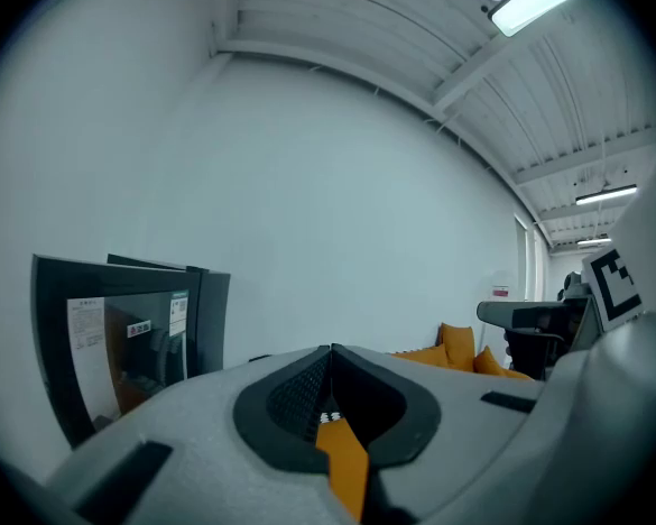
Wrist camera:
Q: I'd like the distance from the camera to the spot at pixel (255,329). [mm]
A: approximately 762 millimeters
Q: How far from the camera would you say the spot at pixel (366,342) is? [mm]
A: approximately 943 millimeters
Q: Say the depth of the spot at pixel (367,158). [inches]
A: approximately 40.1 inches
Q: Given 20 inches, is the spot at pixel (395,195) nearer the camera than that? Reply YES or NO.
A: NO
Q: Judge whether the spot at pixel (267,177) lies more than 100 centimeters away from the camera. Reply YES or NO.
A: NO
